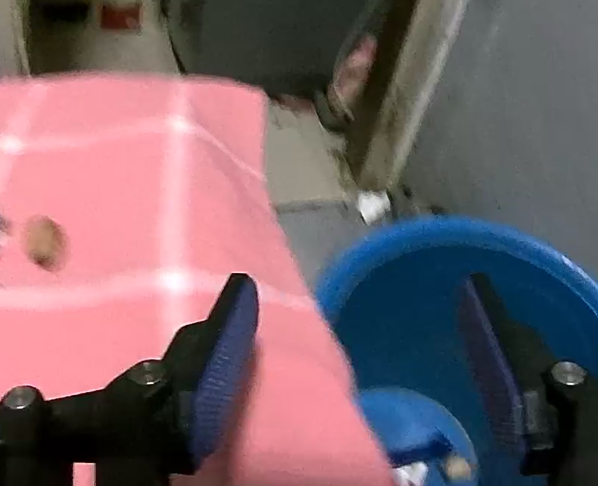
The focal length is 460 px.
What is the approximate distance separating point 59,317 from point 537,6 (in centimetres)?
79.3

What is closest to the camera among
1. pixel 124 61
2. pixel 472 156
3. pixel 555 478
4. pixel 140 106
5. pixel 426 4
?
pixel 555 478

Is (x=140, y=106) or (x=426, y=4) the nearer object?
(x=140, y=106)

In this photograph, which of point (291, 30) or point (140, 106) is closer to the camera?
point (140, 106)

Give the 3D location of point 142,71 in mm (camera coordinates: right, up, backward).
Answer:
(-466, 474, -1201)

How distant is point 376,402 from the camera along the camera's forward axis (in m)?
0.526

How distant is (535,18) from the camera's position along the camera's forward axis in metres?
0.627

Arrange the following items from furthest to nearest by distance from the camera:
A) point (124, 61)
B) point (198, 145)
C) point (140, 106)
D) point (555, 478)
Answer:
point (124, 61)
point (140, 106)
point (198, 145)
point (555, 478)

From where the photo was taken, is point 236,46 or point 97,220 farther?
point 236,46

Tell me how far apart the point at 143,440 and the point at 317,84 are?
3.925 feet

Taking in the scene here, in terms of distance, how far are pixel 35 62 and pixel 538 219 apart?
0.884 m

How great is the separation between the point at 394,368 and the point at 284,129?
2.552ft

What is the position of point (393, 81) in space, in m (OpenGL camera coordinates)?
(0.182, 0.311, -0.830)

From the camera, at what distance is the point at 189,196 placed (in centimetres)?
20.4

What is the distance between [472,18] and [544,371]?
809 mm

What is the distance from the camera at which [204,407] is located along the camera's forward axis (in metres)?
0.086

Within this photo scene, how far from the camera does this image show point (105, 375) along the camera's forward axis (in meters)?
0.146

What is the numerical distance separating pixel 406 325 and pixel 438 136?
592 millimetres

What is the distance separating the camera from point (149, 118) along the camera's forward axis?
0.242m

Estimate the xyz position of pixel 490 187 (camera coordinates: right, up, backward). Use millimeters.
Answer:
(366, 99, -816)

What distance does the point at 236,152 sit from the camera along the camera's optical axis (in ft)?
0.846

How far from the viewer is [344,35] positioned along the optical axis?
1.076m

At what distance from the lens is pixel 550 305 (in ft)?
1.186
